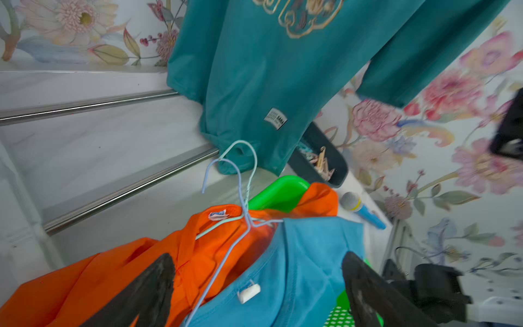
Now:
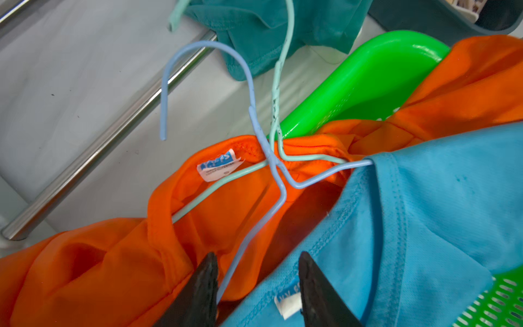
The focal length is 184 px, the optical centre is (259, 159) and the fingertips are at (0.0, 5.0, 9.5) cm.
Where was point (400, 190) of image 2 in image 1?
[294, 235]
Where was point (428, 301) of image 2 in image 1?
[306, 293]
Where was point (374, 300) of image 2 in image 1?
[285, 295]
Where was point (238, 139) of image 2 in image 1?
[228, 205]
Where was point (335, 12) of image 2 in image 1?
[274, 159]
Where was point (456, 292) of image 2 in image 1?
[317, 288]
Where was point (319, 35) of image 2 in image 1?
[266, 165]
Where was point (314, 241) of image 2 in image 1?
[258, 264]
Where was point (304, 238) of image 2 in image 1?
[253, 262]
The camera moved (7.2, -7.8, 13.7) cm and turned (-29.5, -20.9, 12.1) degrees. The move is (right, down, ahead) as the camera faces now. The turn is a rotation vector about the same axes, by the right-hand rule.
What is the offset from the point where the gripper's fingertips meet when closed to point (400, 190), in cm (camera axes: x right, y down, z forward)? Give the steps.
Match in image 1: (294, 235)
Lens distortion: small, but non-square pixels can throw off triangulation
Depth by eye ≈ 11.8 cm
Right of the camera = (x - centre x) × depth / focal length = (400 - 259) × 11.8 / 184 = 9.0 cm
Down from the camera = (y - centre y) × depth / focal length = (190 - 159) × 11.8 / 184 = 2.0 cm
From the fingertips = (right, down, depth) - fingertips = (9.0, 2.0, 11.8) - (0.0, 5.0, 9.5) = (9.0, -3.0, 2.3) cm
Between the fingers? no
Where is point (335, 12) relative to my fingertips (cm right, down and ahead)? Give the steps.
Match in image 1: (274, 159)
Lens distortion: small, but non-square pixels can throw off triangulation
Depth by eye ≈ 16.6 cm
Right of the camera ≈ 7.0 cm
Down from the camera ≈ -12.4 cm
From the fingertips = (right, down, depth) - fingertips = (7.0, -12.4, 16.6) - (0.0, 5.0, 9.5) = (7.0, -17.4, 7.1) cm
Between the fingers? no
